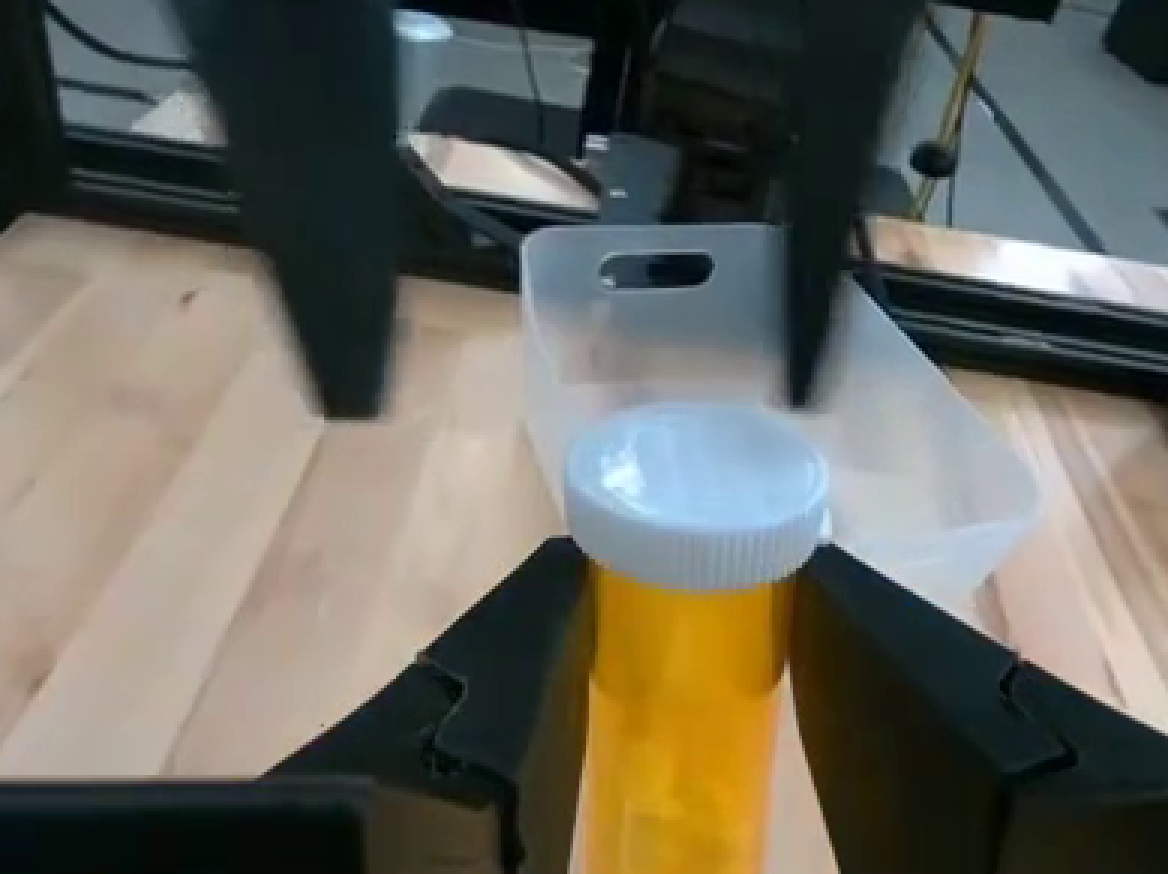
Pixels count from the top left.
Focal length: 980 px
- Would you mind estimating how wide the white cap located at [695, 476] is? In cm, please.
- Roughly 2.5cm.
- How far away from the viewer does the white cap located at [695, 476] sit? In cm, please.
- Roughly 9.6cm.
